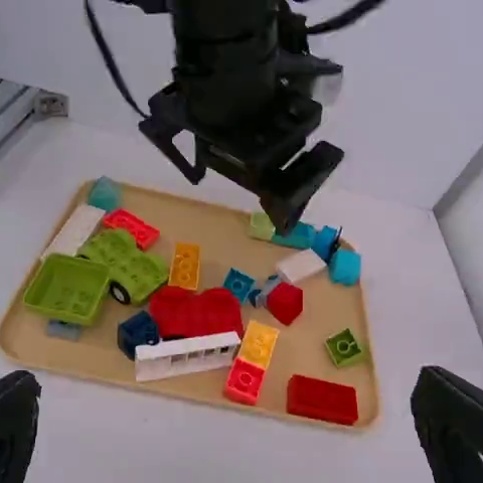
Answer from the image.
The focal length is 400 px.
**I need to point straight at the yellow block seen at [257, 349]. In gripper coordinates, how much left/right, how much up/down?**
right: 2.9 centimetres; down: 19.1 centimetres

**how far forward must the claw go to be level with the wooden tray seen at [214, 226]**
41.7 centimetres

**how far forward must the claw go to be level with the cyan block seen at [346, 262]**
37.2 centimetres

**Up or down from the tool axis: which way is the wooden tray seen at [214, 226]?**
down

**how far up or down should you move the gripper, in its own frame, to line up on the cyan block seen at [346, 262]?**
down: 16.4 centimetres

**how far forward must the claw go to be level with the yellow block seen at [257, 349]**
23.9 centimetres

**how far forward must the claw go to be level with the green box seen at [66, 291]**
26.4 centimetres

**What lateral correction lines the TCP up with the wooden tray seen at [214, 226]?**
left: 1.7 centimetres

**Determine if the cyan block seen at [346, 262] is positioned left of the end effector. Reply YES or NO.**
NO

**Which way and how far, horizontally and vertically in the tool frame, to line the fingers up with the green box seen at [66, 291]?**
left: 16.1 centimetres; down: 14.0 centimetres

